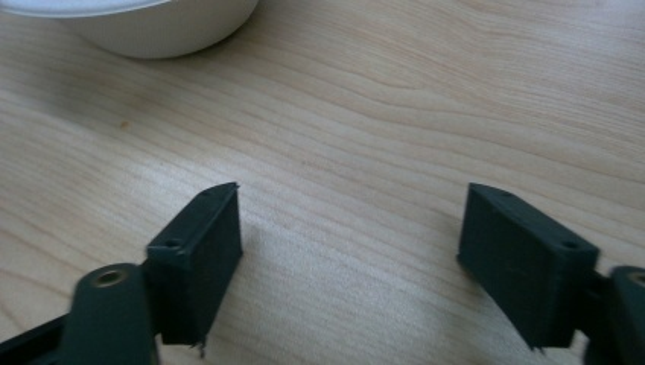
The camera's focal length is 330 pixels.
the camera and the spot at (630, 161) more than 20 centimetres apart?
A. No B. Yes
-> A
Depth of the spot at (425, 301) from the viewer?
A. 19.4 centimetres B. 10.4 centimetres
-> B
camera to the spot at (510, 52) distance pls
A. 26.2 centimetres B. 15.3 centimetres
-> B
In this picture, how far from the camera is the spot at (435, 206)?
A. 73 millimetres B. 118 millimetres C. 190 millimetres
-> B
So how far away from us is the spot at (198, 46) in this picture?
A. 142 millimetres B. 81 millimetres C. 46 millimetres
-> A
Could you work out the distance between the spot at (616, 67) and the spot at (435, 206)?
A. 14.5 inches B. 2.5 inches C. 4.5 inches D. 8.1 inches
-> C
